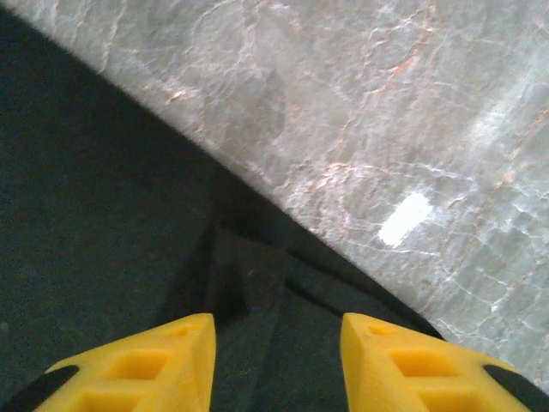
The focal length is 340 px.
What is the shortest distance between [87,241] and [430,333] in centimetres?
15.5

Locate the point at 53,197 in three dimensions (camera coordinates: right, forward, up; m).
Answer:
(-0.081, 0.120, 0.002)

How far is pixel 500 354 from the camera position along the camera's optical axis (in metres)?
0.17

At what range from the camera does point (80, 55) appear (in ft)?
0.36

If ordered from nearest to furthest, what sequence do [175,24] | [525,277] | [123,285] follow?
[175,24] → [123,285] → [525,277]

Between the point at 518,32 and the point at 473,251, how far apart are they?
0.288ft

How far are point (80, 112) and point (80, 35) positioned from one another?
2.5 cm

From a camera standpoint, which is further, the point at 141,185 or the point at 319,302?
the point at 319,302

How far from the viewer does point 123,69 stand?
4.44 inches

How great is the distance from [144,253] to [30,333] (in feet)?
0.19

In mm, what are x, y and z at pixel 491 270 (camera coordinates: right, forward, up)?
(97, 151, -31)

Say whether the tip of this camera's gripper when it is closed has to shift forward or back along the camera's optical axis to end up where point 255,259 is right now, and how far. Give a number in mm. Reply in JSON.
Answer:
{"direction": "forward", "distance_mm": 41}

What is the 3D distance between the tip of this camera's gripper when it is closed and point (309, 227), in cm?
5.1

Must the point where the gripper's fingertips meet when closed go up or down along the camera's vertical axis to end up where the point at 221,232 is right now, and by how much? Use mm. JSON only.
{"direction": "up", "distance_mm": 24}

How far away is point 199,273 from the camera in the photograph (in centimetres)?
13.4

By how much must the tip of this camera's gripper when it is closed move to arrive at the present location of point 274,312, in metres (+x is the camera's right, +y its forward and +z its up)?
(-0.002, 0.049, -0.011)

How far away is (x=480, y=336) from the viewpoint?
0.16 meters

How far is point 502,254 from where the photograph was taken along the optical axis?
14.9 centimetres

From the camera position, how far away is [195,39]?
11.2 centimetres

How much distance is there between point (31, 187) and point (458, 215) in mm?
167

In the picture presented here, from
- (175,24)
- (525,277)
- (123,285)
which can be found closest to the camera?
(175,24)

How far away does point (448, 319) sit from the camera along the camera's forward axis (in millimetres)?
157

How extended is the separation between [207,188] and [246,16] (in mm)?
61

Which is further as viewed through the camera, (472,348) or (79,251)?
(472,348)

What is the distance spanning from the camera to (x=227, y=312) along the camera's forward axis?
0.460ft

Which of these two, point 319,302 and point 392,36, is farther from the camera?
point 319,302

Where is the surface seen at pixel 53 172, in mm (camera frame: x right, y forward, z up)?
(-79, 118, 11)
